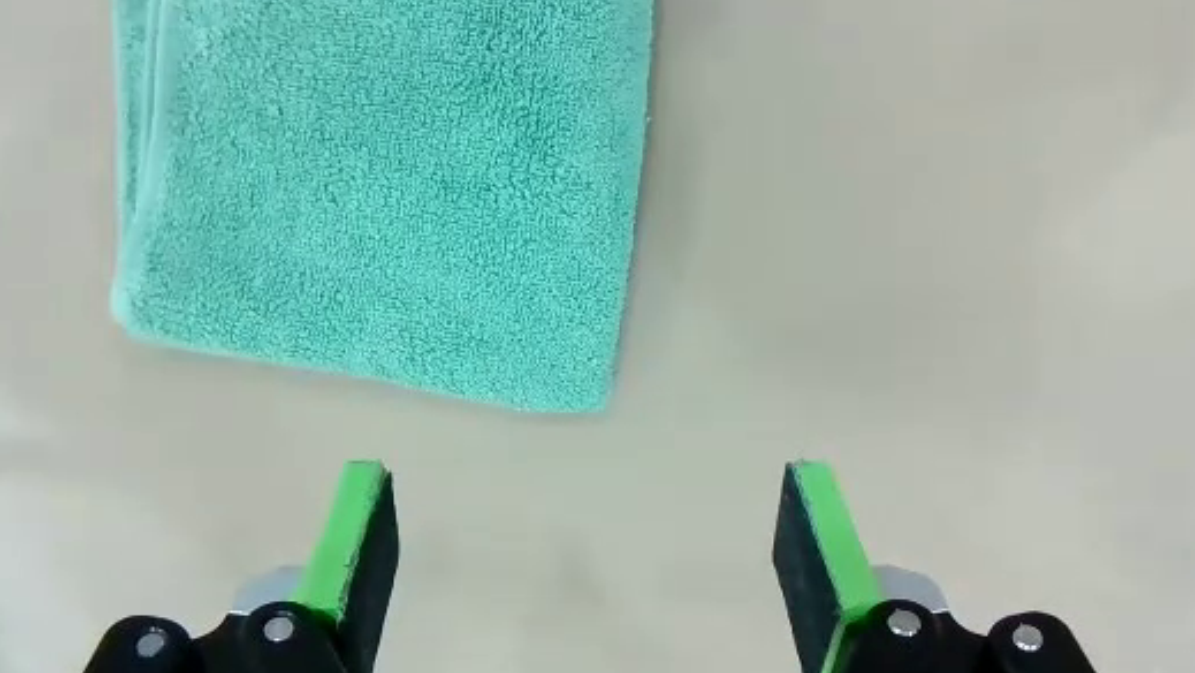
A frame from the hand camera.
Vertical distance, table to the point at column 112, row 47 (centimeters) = 0.0
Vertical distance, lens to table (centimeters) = 26.6
